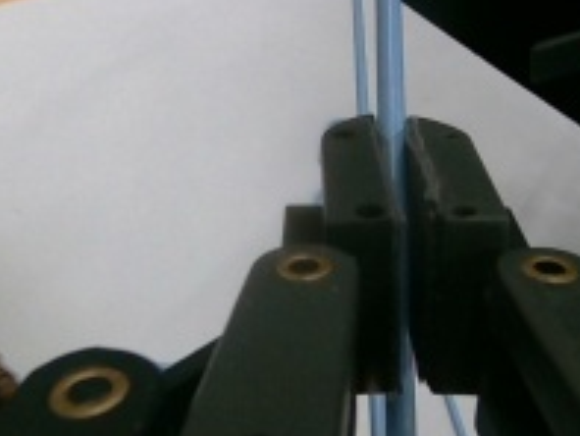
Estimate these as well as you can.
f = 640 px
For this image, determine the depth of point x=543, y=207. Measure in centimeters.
49.9 cm

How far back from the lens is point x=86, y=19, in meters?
0.485 m

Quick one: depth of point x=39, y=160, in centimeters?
38.8 cm

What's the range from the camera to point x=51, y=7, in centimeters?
48.1 cm

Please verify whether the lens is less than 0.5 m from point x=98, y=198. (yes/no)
yes

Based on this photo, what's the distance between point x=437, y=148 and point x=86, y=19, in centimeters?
43.7 cm

